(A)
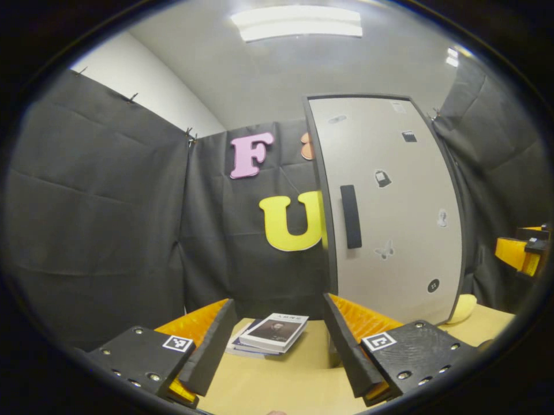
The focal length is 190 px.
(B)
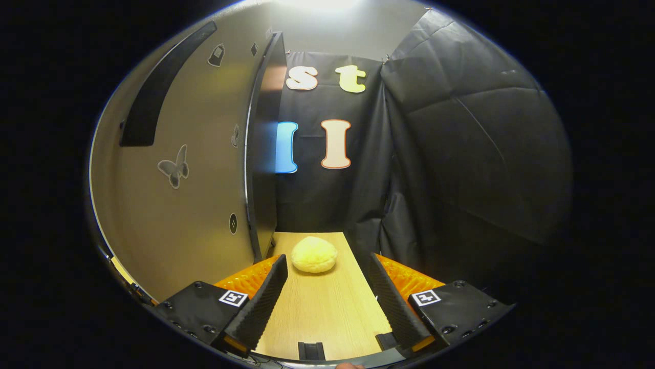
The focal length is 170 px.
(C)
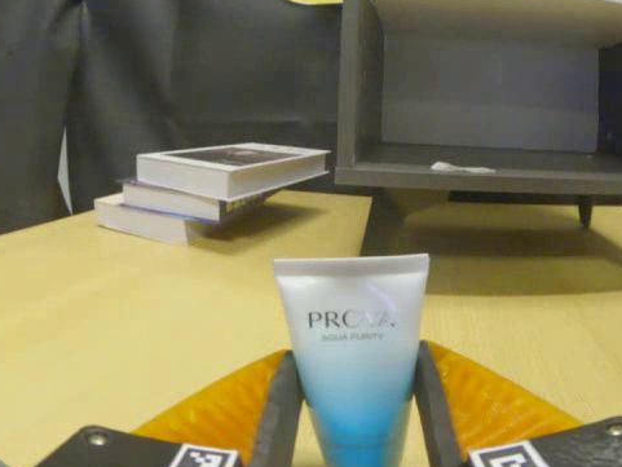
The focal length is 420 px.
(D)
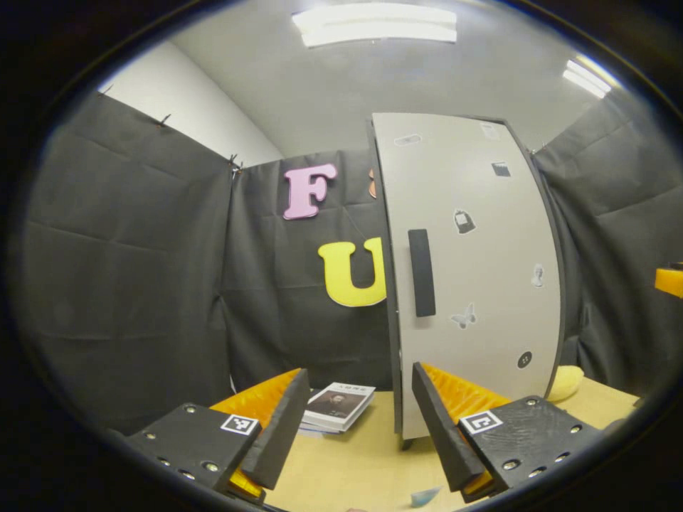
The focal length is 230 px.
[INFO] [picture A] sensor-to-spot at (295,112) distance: 2.399 m.
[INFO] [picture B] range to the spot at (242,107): 0.265 m.
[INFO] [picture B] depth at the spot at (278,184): 0.789 m.
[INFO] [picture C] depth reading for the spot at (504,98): 0.551 m.
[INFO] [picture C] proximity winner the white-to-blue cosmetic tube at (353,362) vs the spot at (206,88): The white-to-blue cosmetic tube at (353,362).
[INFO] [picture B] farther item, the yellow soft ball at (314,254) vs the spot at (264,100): The yellow soft ball at (314,254).
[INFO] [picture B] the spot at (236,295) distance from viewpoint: 0.061 m.
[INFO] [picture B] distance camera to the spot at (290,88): 0.709 m.
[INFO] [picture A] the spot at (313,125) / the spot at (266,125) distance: 0.855 m.
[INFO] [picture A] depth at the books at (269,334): 0.513 m.
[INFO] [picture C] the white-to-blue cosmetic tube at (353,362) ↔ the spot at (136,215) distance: 0.514 m.
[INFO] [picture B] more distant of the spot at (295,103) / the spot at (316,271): The spot at (295,103).
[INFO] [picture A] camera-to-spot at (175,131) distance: 1.081 m.
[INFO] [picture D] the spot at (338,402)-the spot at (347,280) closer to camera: The spot at (338,402).
